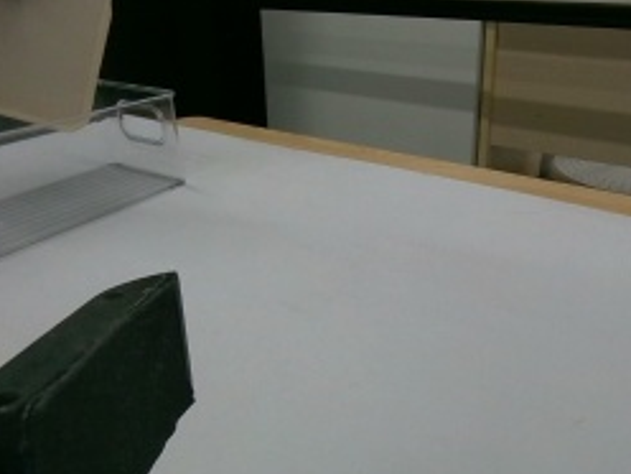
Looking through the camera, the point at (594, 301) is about 10.9 in away.
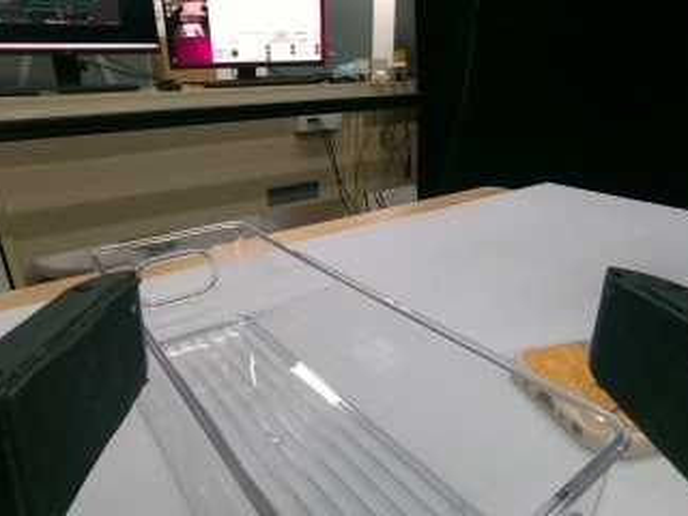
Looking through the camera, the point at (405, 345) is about 9.4 in away.
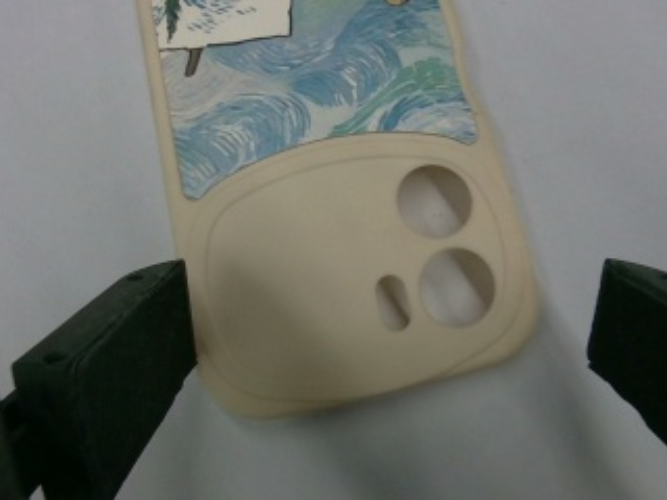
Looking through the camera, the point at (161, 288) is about 3.1 in away.
